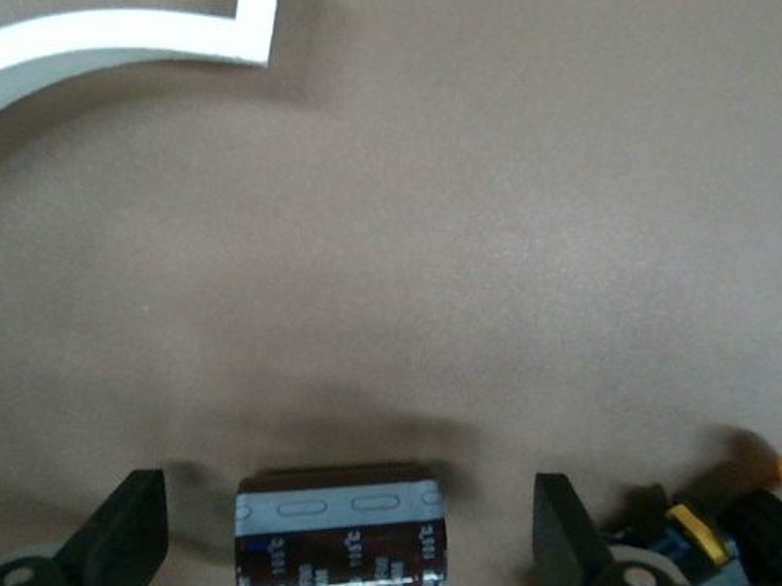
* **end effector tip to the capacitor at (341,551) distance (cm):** 3.2
